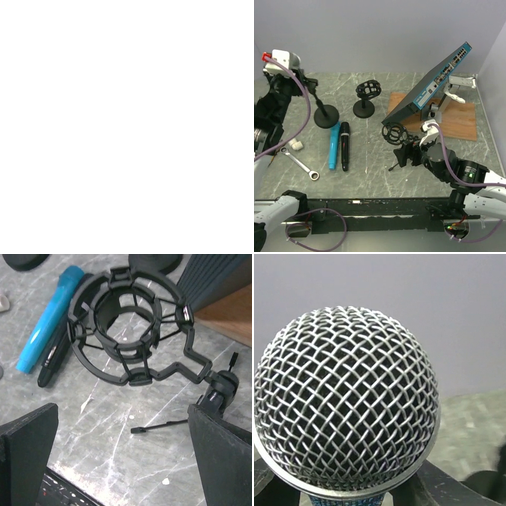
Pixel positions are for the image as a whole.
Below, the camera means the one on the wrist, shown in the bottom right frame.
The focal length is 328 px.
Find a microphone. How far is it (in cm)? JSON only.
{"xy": [344, 398], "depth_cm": 8.0}
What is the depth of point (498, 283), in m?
0.560
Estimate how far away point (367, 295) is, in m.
0.561
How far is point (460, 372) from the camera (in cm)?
70.2
